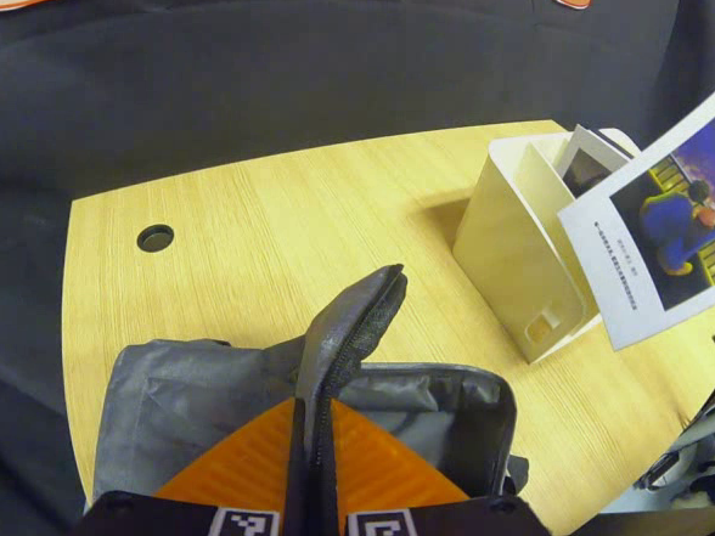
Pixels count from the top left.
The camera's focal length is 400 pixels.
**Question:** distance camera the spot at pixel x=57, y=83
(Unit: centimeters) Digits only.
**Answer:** 33.6

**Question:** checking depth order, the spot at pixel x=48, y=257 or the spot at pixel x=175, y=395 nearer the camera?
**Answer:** spot at pixel x=175, y=395

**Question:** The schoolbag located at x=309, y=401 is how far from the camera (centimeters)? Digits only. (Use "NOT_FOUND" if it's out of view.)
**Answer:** 13.7

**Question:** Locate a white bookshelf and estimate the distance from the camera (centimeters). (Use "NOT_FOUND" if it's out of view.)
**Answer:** x=521, y=254, 43.8cm

